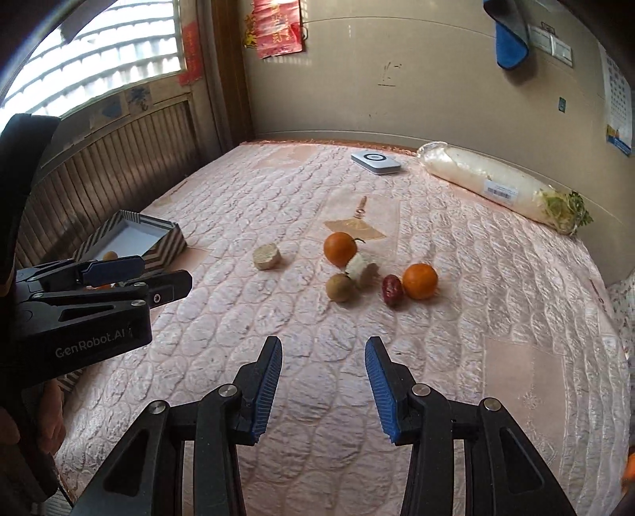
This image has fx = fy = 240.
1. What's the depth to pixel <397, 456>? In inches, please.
Approximately 4.7 in
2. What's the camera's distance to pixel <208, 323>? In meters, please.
Approximately 0.200 m
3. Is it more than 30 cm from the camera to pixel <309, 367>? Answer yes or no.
No
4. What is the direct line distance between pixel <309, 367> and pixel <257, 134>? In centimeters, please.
Approximately 86.7 cm
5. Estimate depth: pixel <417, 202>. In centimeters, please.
Approximately 31.7 cm
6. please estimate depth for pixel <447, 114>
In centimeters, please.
Approximately 50.6 cm
